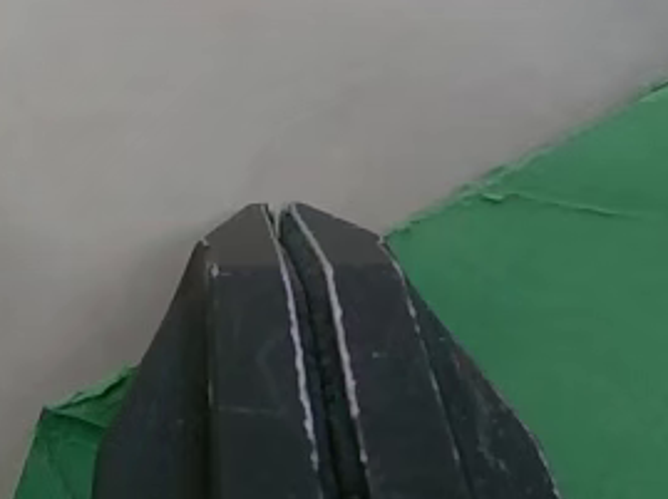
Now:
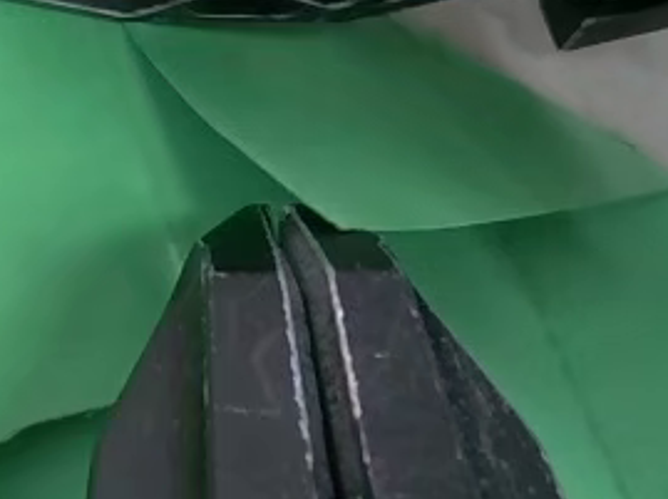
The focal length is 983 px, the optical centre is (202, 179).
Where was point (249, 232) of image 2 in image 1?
on the gripper
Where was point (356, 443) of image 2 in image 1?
on the gripper
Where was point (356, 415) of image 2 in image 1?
on the gripper
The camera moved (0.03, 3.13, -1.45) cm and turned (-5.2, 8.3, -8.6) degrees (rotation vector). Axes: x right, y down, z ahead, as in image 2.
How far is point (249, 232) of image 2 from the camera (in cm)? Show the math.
Same point in image 1: it moves with the camera, so can't triangulate
Estimated depth ≈ 8.4 cm
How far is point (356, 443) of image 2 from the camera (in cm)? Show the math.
Same point in image 1: it moves with the camera, so can't triangulate
Estimated depth ≈ 6.2 cm
